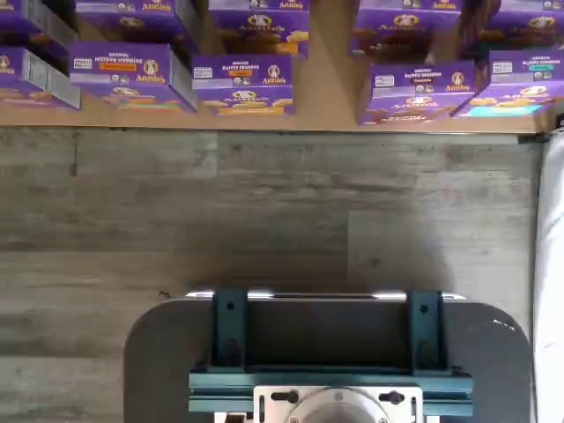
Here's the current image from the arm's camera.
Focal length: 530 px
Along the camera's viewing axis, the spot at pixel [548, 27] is 75.0 centimeters out.
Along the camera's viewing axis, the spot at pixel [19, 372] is 101.2 centimeters out.
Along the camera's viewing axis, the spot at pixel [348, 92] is 90.3 centimeters out.
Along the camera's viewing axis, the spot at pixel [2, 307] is 101.1 centimeters out.
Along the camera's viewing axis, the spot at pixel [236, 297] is 64.2 centimeters out.
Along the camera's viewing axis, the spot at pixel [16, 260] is 100.8 centimeters out.
